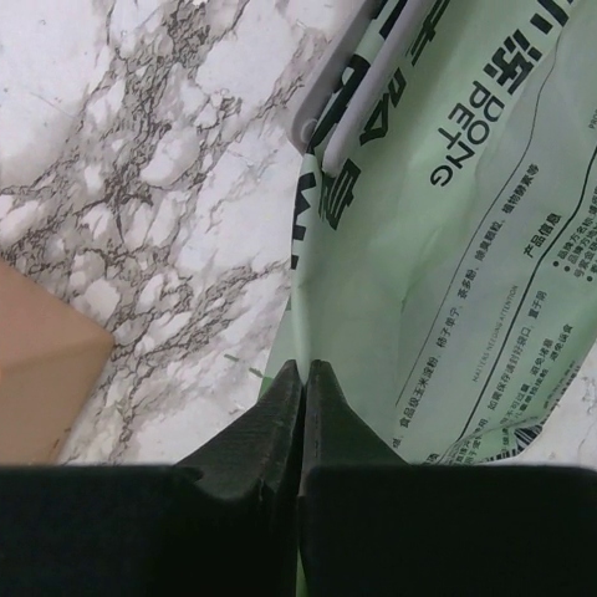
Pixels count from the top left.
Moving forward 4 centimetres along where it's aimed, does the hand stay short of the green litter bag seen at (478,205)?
Yes
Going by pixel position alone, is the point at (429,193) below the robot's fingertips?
No
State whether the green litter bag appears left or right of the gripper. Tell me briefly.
Right!
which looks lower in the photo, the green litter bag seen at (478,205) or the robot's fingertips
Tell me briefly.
In the photo, the robot's fingertips appear lower than the green litter bag seen at (478,205).
